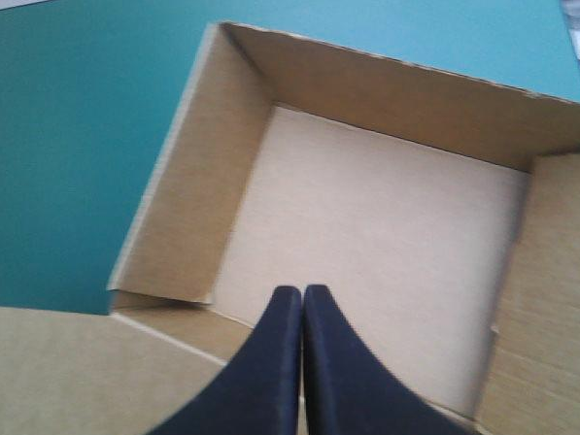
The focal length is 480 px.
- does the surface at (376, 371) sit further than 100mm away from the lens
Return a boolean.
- false
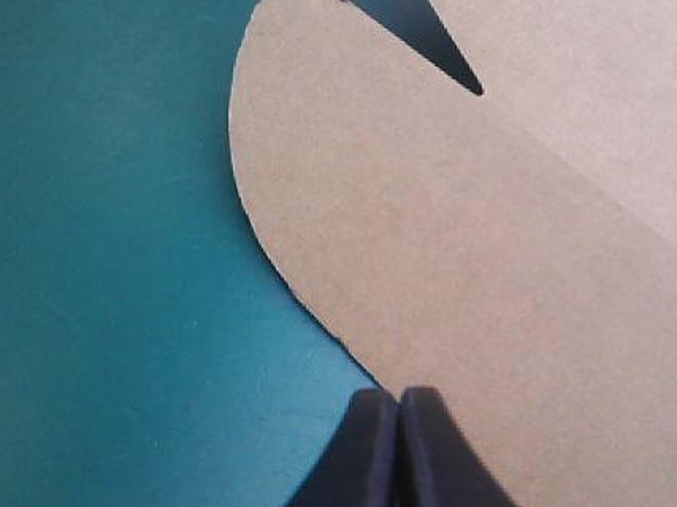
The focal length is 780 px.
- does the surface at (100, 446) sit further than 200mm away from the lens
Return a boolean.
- true
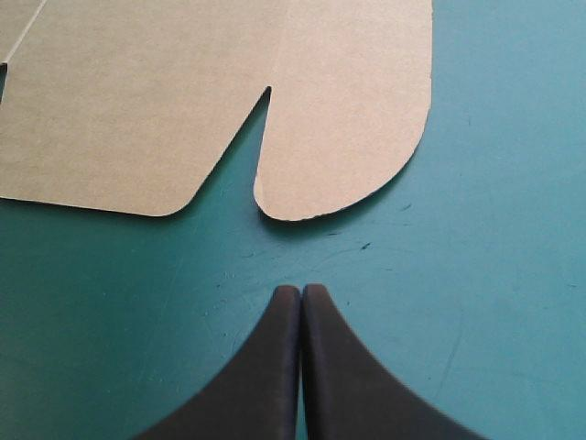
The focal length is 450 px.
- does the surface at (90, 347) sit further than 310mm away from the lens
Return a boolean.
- false
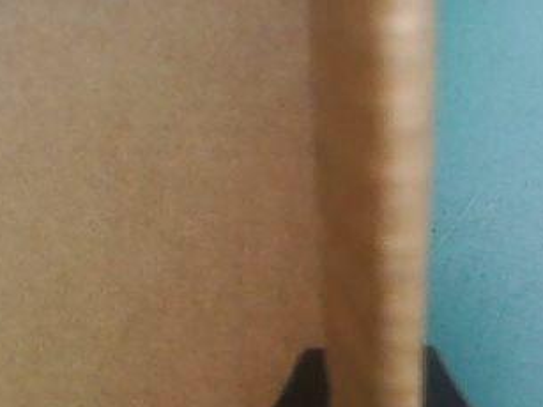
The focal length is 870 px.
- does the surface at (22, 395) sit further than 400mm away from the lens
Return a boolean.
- false
